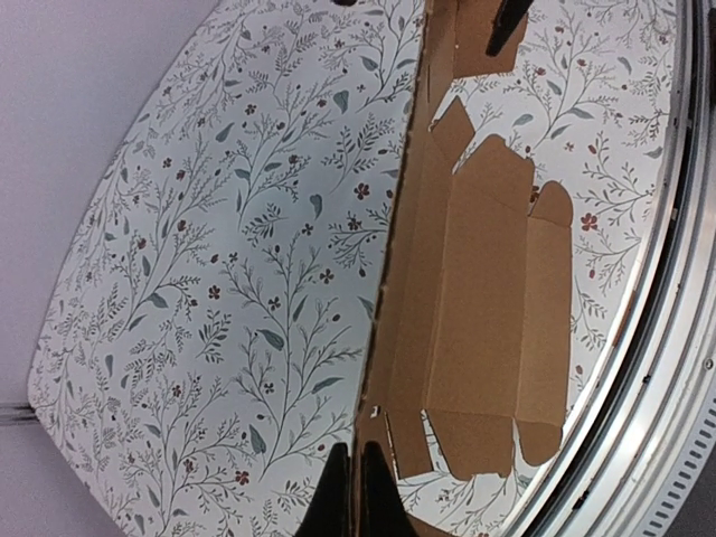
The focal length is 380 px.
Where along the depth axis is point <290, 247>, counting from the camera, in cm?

That's 39.3 centimeters.

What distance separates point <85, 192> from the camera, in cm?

Somewhere near 50.8 centimeters.

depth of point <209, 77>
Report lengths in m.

Looks like 0.493 meters.

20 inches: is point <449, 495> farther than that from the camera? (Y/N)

N

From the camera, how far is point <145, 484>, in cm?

Maybe 38.7 centimeters.

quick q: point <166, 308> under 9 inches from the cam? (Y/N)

N

